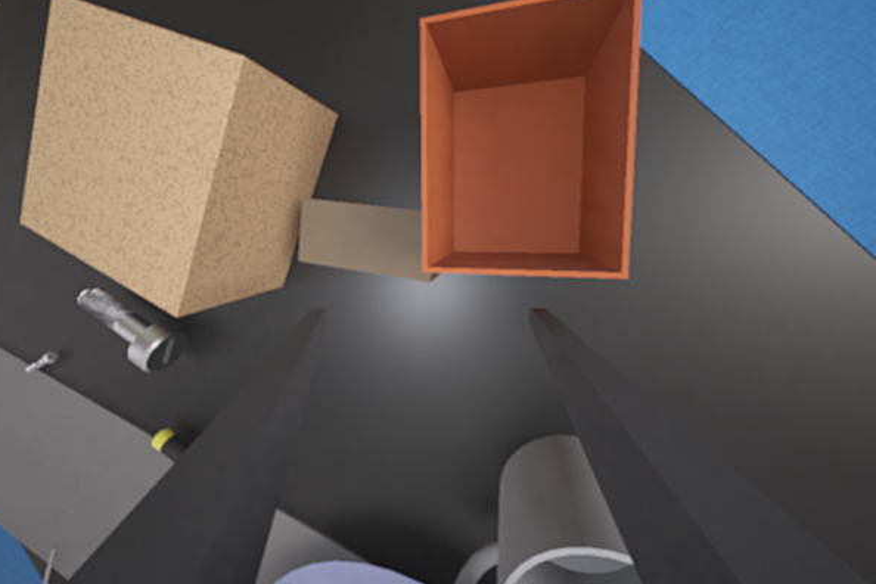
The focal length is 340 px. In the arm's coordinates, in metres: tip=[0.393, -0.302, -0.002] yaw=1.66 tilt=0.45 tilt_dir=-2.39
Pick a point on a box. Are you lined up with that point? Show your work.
Box: pixel (168, 160)
Spot straight below the gripper: (451, 285)
Error right in the picture ≈ -0.127 m
Error up in the picture ≈ 0.073 m
Picture right, in the arm's axes = (cos(yaw), sin(yaw)) = (cos(1.66), sin(1.66)) = (-0.089, 0.996)
Picture up, in the arm's axes = (-sin(yaw), cos(yaw)) = (-0.996, -0.089)
Move = error right × picture right + error up × picture up = -0.127 × (-0.089, 0.996) + 0.073 × (-0.996, -0.089) = (-0.061, -0.133) m
New position = tip + move = (0.393, -0.302) + (-0.061, -0.133) = (0.332, -0.435) m
Length of the move = √((-0.061)² + (-0.133)²) = 0.146 m
Lined up (within 0.02 m)? 0.146 ≥ 0.02, so no
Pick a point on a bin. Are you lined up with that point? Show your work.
Bin: pixel (531, 134)
Spot straight below the gripper: (451, 285)
Error right in the picture ≈ 0.046 m
Error up in the picture ≈ 0.091 m
Picture right, in the arm's axes = (cos(yaw), sin(yaw)) = (cos(1.66), sin(1.66)) = (-0.089, 0.996)
Picture up, in the arm's axes = (-sin(yaw), cos(yaw)) = (-0.996, -0.089)
Move = error right × picture right + error up × picture up = 0.046 × (-0.089, 0.996) + 0.091 × (-0.996, -0.089) = (-0.095, 0.038) m
New position = tip + move = (0.393, -0.302) + (-0.095, 0.038) = (0.298, -0.264) m
Length of the move = √((-0.095)² + 0.038²) = 0.102 m
Lined up (within 0.02 m)? 0.102 ≥ 0.02, so no
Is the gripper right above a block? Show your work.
Block: pixel (363, 239)
Spot straight below the gripper: (451, 285)
Error right in the picture ≈ -0.048 m
Error up in the picture ≈ 0.030 m
Picture right, in the arm's axes = (cos(yaw), sin(yaw)) = (cos(1.66), sin(1.66)) = (-0.089, 0.996)
Picture up, in the arm's axes = (-sin(yaw), cos(yaw)) = (-0.996, -0.089)
Move = error right × picture right + error up × picture up = -0.048 × (-0.089, 0.996) + 0.030 × (-0.996, -0.089) = (-0.026, -0.050) m
New position = tip + move = (0.393, -0.302) + (-0.026, -0.050) = (0.367, -0.352) m
Length of the move = √((-0.026)² + (-0.050)²) = 0.056 m
Lined up (within 0.02 m)? 0.056 ≥ 0.02, so no
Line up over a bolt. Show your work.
Bolt: pixel (146, 339)
Spot straight below the gripper: (451, 285)
Error right in the picture ≈ -0.230 m
Error up in the picture ≈ -0.049 m
Picture right, in the arm's axes = (cos(yaw), sin(yaw)) = (cos(1.66), sin(1.66)) = (-0.089, 0.996)
Picture up, in the arm's axes = (-sin(yaw), cos(yaw)) = (-0.996, -0.089)
Move = error right × picture right + error up × picture up = -0.230 × (-0.089, 0.996) + (-0.049) × (-0.996, -0.089) = (0.069, -0.225) m
New position = tip + move = (0.393, -0.302) + (0.069, -0.225) = (0.462, -0.527) m
Length of the move = √(0.069² + (-0.225)²) = 0.235 m
Lined up before the move (within 0.02 m)? 0.235 ≥ 0.02, so no
